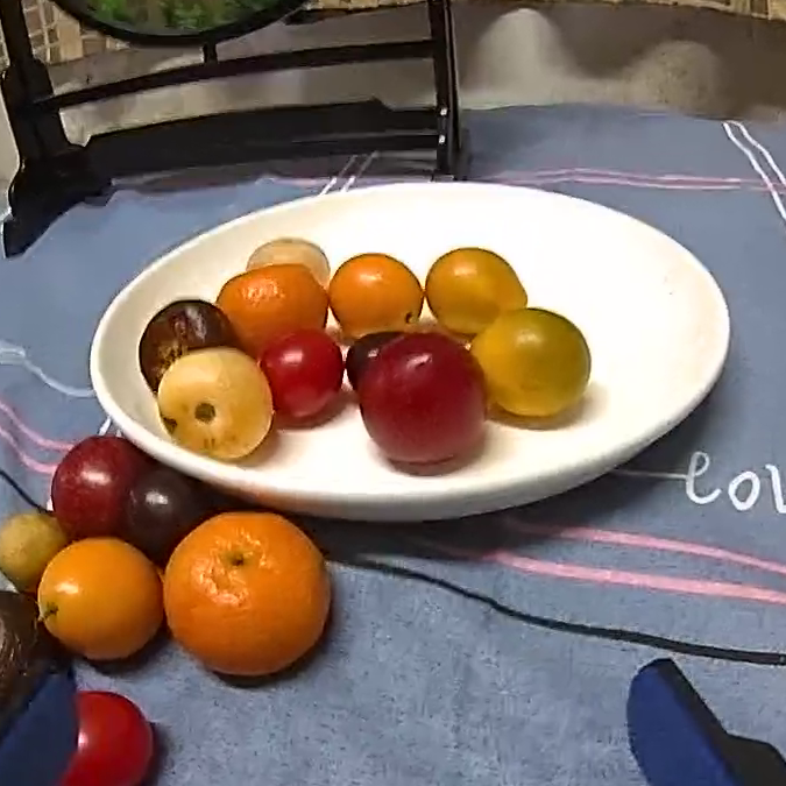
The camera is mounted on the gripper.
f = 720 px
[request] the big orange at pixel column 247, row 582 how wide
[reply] approx. 4.3cm
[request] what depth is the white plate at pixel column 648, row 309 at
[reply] approx. 28.0cm
